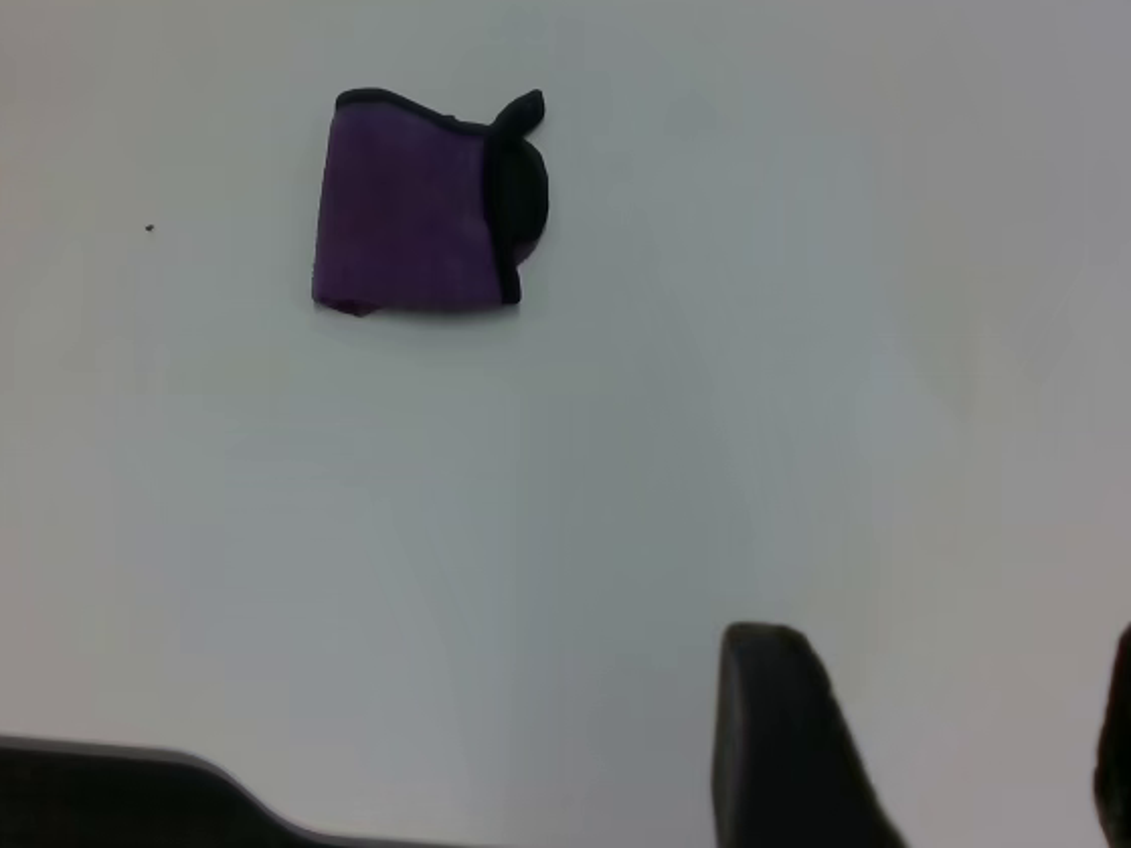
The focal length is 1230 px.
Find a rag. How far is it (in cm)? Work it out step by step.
Pixel: (413, 211)
Edge pixels: (321, 200), (550, 203)
Size in the image = √((550 − 321)² + (203 − 200)²) = 229 px
Actual size ≈ 11.3 cm
Distance from the camera = focal length × actual size / size in the image = 1230 × 11.3 / 229 = 60.7 cm
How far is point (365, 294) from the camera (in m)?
0.564
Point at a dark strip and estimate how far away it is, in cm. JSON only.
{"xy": [41, 788], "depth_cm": 45.4}
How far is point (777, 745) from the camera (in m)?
0.099
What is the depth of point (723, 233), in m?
0.602
